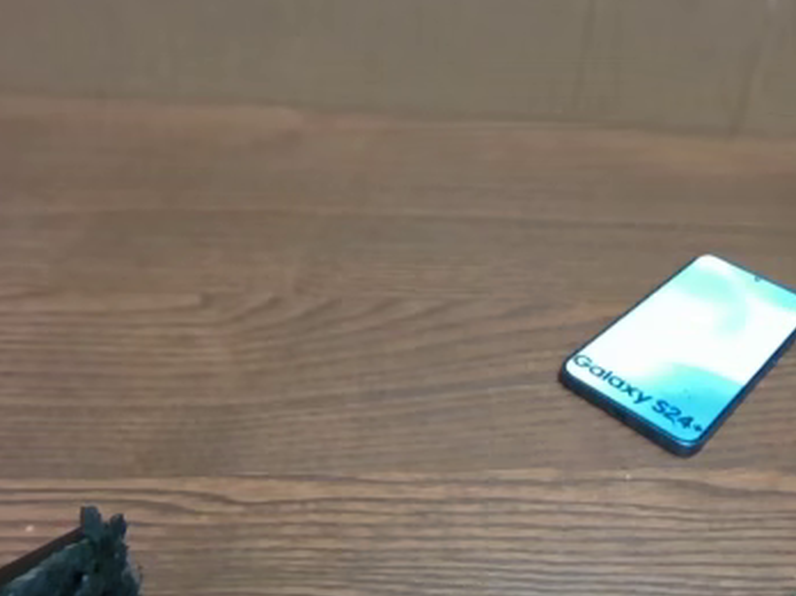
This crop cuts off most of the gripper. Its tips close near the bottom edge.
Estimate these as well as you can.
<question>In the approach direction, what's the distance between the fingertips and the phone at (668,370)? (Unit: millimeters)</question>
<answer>245 mm from the fingertips.</answer>
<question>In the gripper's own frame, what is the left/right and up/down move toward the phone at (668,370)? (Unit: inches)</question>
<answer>Move 3.5 in right and 4.7 in down.</answer>
